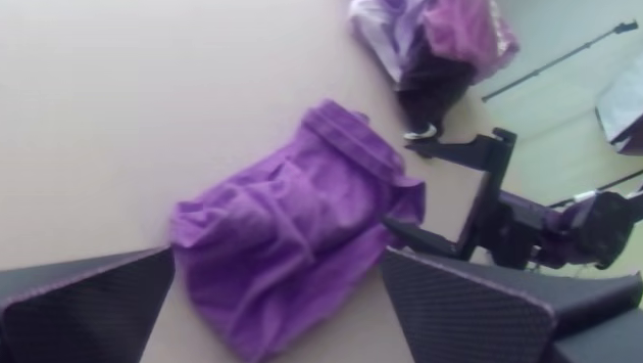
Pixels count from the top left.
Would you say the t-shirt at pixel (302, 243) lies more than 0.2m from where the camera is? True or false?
True.
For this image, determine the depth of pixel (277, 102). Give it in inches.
15.7
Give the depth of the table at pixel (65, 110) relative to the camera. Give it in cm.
24.8
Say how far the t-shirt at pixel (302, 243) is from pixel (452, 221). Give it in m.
0.345
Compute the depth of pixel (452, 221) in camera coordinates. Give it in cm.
55.6
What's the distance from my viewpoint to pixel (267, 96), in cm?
39.3
